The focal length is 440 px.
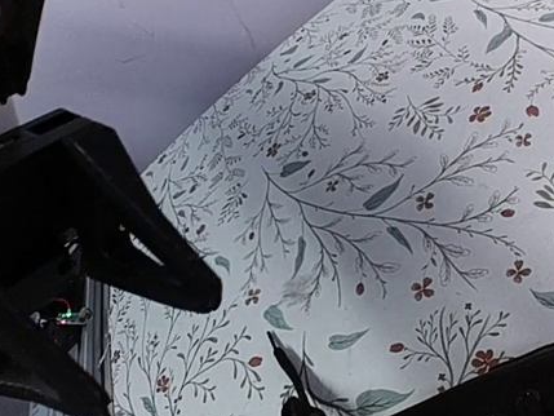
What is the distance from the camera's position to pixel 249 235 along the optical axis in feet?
1.206

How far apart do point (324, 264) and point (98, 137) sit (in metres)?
0.181

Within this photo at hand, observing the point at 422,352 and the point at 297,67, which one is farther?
the point at 297,67

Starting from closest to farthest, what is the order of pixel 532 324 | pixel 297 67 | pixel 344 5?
pixel 532 324 → pixel 297 67 → pixel 344 5

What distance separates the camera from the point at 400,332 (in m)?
0.224

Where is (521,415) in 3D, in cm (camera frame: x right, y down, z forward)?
(8.3, 7.1, 12.3)

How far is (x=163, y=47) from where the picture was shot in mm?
632

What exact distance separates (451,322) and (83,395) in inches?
6.99

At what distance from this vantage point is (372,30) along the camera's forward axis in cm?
46.0

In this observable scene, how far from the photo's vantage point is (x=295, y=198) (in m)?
0.358

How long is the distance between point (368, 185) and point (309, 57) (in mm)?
268

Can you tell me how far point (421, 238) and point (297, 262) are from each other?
0.310 feet

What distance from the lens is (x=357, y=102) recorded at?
387mm

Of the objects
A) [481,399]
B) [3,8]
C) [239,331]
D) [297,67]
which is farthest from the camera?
[297,67]

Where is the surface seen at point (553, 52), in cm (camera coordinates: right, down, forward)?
(20.2, -11.6, 26.6)

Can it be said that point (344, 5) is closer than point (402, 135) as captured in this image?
No

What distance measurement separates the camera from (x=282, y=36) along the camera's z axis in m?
0.678

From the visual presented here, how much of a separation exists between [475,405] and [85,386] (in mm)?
136

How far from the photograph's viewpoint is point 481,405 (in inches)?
5.61

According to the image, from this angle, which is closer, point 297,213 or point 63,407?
point 63,407

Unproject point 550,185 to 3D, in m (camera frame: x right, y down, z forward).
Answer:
(0.153, -0.013, 0.213)

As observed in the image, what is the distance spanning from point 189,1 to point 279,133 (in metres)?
0.318

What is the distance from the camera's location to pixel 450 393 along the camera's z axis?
15.9 centimetres
